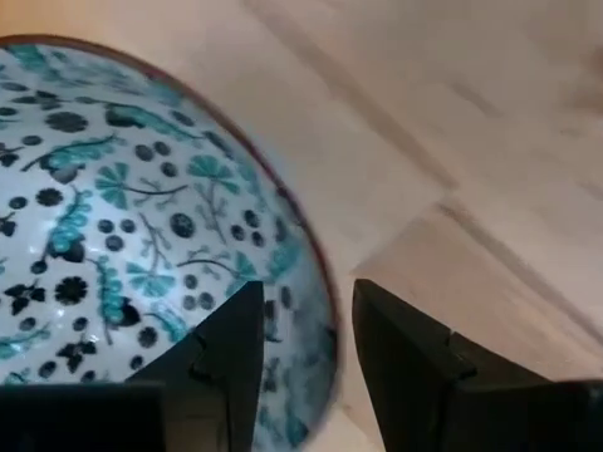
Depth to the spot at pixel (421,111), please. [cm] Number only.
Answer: 11.3
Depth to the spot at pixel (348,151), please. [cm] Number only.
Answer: 12.2
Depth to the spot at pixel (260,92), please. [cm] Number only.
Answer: 12.1
